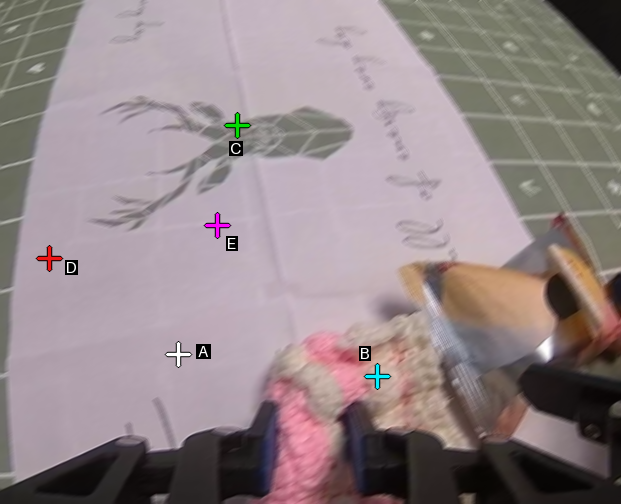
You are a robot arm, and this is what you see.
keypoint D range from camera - 20.2 cm.
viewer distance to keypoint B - 15.4 cm.
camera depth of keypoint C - 26.5 cm.
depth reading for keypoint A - 18.5 cm.
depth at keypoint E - 22.3 cm.
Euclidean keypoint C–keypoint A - 14.7 cm.
